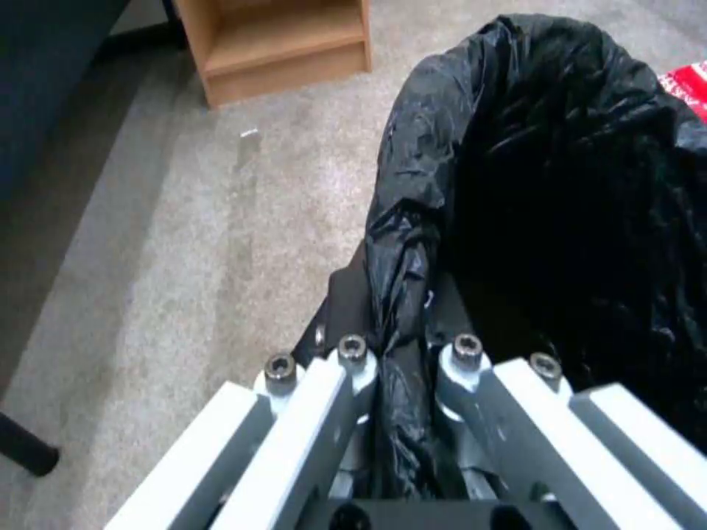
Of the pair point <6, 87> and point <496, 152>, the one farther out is point <6, 87>.
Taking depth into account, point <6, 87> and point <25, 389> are 303 millimeters apart.
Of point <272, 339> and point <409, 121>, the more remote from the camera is point <272, 339>.
